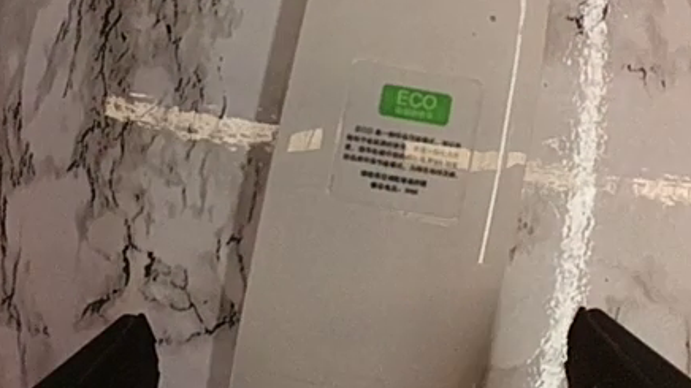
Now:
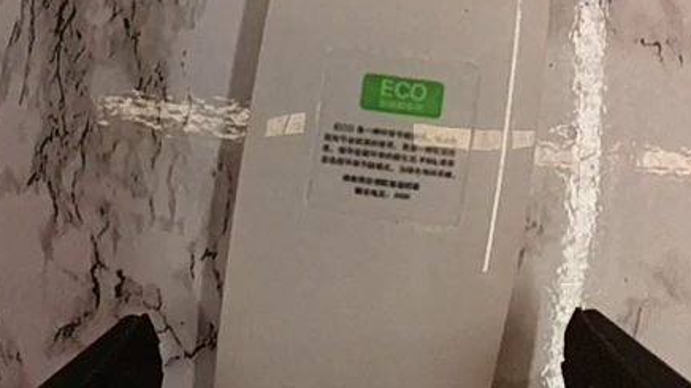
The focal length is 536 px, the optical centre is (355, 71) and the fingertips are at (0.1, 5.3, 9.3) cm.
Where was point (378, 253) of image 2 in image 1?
[388, 240]
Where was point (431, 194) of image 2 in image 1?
[437, 190]
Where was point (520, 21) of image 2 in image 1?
[520, 45]
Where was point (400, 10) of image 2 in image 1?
[416, 30]
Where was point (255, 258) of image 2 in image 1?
[280, 242]
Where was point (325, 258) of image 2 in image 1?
[342, 244]
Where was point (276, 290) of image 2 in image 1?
[296, 271]
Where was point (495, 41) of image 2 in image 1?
[497, 62]
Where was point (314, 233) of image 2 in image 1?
[333, 221]
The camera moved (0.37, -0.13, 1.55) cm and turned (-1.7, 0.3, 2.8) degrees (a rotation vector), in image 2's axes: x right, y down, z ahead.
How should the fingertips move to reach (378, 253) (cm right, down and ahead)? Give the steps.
Match in image 1: (388, 240)
Lens distortion: small
With the camera's turn undone = (388, 240) rotated by (1.7, -0.3, -2.8) degrees = (393, 221)
Parallax in y = 221 - 253 = -32 px
Pixels from centre = 221 - 71 = 150 px
Depth = (focal length * move down - pixels from centre * move ahead) / parallax = (536 * (-0.13) - 150 * 1.55) / (-32) = (-69.68 - 232.5) / (-32) = -302.18 / (-32) = 9.4 cm
Right of the camera = (x - centre x) * depth / focal length = (378 - 355) * 9.4 / 536 = 0.4 cm
Down from the camera = (y - centre y) * depth / focal length = (253 - 71) * 9.4 / 536 = 3.2 cm
From the fingertips = (right, down, depth) - fingertips = (0.4, 3.2, 9.4) - (0.1, 5.3, 9.3) = (0.3, -2.1, 0.1) cm
Is that point where the fingertips would close? maybe
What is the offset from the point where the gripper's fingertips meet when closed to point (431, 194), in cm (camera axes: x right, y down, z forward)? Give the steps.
Match in image 1: (437, 190)
Lens distortion: small
With the camera's turn undone = (437, 190) rotated by (1.7, -0.3, -2.8) degrees = (439, 169)
Parallax in y = 169 - 194 = -25 px
Pixels from centre = 169 - 71 = 98 px
Depth = (focal length * move down - pixels from centre * move ahead) / parallax = (536 * (-0.13) - 98 * 1.55) / (-25) = (-69.68 - 151.9) / (-25) = -221.58 / (-25) = 8.9 cm
Right of the camera = (x - centre x) * depth / focal length = (431 - 355) * 8.9 / 536 = 1.3 cm
Down from the camera = (y - centre y) * depth / focal length = (194 - 71) * 8.9 / 536 = 2.0 cm
From the fingertips = (right, down, depth) - fingertips = (1.3, 2.0, 8.9) - (0.1, 5.3, 9.3) = (1.2, -3.3, -0.4) cm
Is that point where the fingertips would close? no
